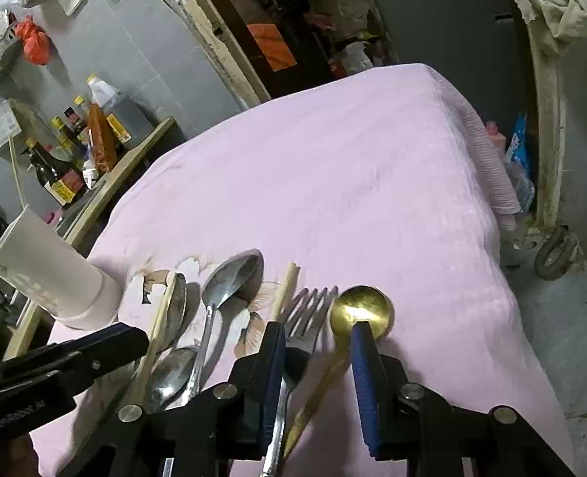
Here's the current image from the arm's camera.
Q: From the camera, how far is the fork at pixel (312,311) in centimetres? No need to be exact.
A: ~16 cm
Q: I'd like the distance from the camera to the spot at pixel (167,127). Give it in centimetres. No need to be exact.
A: ~78 cm
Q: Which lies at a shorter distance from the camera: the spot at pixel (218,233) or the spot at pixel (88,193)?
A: the spot at pixel (218,233)
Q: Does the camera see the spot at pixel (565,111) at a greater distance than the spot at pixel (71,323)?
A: yes
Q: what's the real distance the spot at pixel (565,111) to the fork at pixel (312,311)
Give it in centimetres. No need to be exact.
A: ~80 cm
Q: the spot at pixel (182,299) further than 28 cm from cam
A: no
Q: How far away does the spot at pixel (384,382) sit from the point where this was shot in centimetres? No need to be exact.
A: ~8 cm
